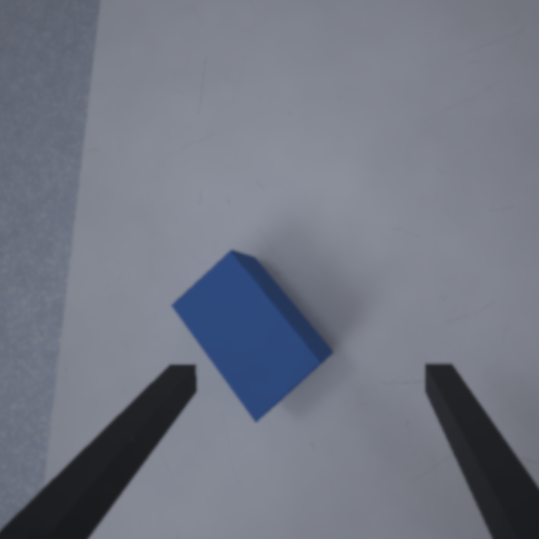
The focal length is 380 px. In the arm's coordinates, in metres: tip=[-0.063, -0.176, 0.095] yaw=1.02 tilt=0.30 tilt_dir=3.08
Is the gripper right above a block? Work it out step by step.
Block: pixel (250, 332)
Where the gripper would land: (348, 341)
Offset right in the picture ~ -0.047 m
Offset up in the picture ~ 0.008 m
Picture right, in the arm's axes = (cos(yaw), sin(yaw)) = (cos(1.02), sin(1.02)) = (0.523, 0.852)
Picture up, in the arm's axes = (-sin(yaw), cos(yaw)) = (-0.852, 0.523)
Move = offset right * picture right + offset up * picture up = -0.047 * (0.523, 0.852) + 0.008 * (-0.852, 0.523) = (-0.031, -0.036) m
Goal = tip + move = (-0.063, -0.176) + (-0.031, -0.036) = (-0.094, -0.212) m
Length of the move = sqrt((-0.031)**2 + (-0.036)**2) = 0.048 m
Lined up (within 0.02 m)? 0.048 >= 0.02, so no
